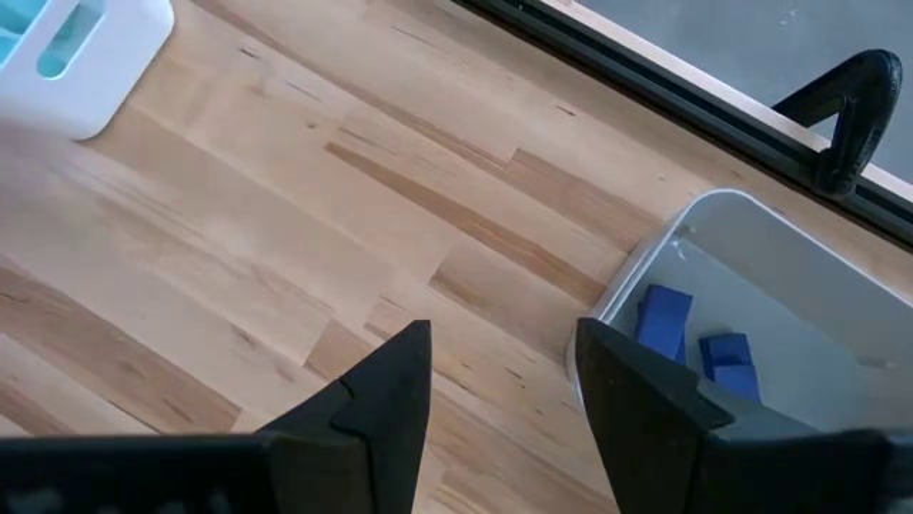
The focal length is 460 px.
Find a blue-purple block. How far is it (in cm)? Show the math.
Pixel: (664, 309)
Opposite edges: (638, 318), (683, 326)
Size in the image = √((683 − 638)² + (326 − 318)²) = 46 px
True size ≈ 2.7 cm
Depth = focal length × true size / size in the image = 460 × 2.7 / 46 = 27.0 cm
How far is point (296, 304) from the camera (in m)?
0.318
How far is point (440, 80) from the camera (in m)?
0.334
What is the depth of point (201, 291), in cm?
31.9
